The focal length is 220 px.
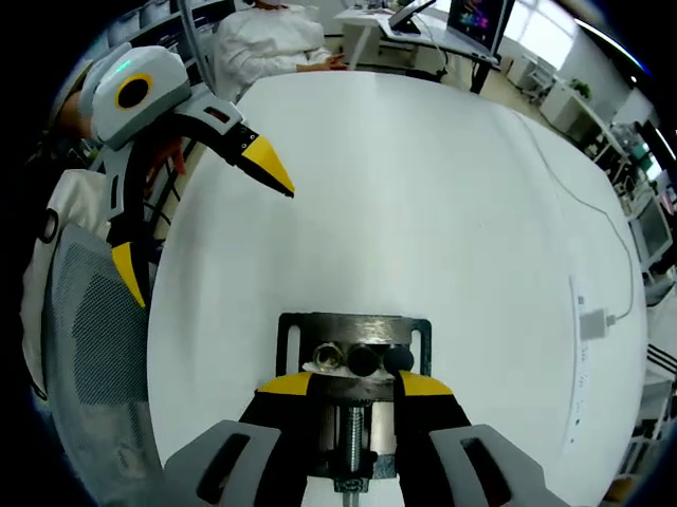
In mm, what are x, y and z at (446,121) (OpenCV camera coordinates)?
(166, -252, 301)

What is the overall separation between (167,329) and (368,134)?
360 mm

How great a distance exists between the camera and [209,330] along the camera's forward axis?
19.0 cm

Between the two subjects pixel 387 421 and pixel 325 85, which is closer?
pixel 387 421

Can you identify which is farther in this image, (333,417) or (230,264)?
(230,264)

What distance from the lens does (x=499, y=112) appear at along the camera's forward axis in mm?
342

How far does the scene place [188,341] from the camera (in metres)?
0.184

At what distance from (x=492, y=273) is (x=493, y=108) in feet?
1.445

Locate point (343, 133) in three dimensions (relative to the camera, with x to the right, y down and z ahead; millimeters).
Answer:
(-10, -190, 277)

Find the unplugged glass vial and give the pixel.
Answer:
[329,358]

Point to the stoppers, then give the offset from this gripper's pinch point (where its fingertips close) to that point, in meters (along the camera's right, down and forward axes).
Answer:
(363, 360), offset (0.004, -0.005, 0.003)

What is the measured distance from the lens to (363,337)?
15.1 centimetres

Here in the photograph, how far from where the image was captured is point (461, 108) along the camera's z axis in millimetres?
325

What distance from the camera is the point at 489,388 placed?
17.6 cm

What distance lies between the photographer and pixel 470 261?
220mm

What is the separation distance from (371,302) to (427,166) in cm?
19.2

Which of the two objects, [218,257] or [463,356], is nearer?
[463,356]

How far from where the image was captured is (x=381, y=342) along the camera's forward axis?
0.150 metres

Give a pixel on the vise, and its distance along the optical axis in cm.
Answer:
(295,326), 19.3 cm

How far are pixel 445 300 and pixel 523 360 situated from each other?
12.8 centimetres
